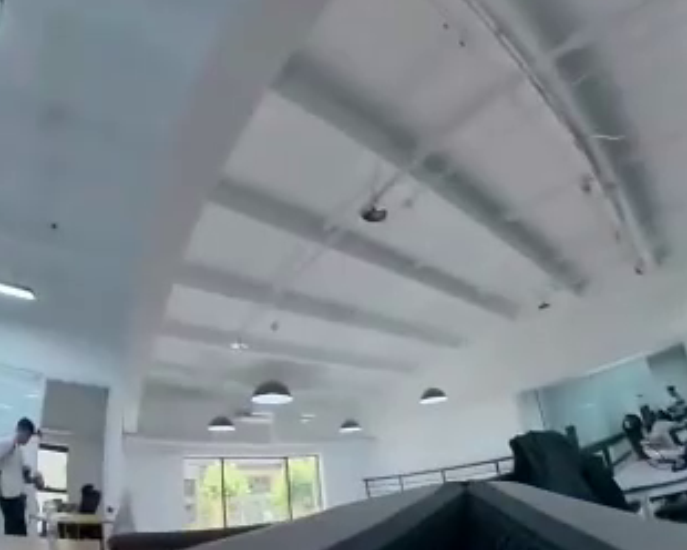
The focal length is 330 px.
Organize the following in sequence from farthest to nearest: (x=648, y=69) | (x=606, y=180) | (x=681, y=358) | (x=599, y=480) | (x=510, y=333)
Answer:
(x=510, y=333)
(x=681, y=358)
(x=606, y=180)
(x=648, y=69)
(x=599, y=480)

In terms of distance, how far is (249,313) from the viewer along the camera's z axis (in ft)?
17.577

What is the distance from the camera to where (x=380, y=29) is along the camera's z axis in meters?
2.164

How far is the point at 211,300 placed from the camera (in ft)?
16.450

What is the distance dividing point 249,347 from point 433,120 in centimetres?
455.1

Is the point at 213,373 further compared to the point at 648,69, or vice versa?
the point at 213,373

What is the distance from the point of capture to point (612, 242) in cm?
392.5

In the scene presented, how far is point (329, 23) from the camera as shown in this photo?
85.11 inches

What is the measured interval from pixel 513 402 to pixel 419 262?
11.270 feet

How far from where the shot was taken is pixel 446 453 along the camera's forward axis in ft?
19.708

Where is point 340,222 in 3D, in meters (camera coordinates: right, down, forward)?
(-0.049, -0.612, 4.081)

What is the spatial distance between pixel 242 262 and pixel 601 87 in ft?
14.445

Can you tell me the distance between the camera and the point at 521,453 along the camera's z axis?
1137 millimetres

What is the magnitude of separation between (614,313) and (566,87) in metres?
4.316

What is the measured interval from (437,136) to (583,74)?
1.337 meters

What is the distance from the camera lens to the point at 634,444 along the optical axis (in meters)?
1.768

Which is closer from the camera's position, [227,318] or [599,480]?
[599,480]

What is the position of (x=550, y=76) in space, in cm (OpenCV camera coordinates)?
(135.2, -150.5, 195.9)

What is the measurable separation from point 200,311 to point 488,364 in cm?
525.5

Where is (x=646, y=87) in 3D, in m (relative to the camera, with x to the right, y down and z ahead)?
(2.318, -1.724, 1.902)

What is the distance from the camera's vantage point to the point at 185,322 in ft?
17.986

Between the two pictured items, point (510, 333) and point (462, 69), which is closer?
point (462, 69)

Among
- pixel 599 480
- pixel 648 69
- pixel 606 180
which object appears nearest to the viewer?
pixel 599 480
